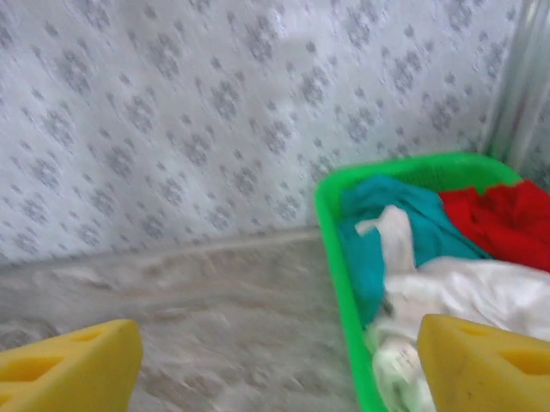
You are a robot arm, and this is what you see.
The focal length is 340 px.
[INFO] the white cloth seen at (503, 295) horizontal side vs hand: right
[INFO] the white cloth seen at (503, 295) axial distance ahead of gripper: 17.9 centimeters
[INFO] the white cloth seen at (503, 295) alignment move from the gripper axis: 21.6 centimeters to the right, then 14.0 centimeters down
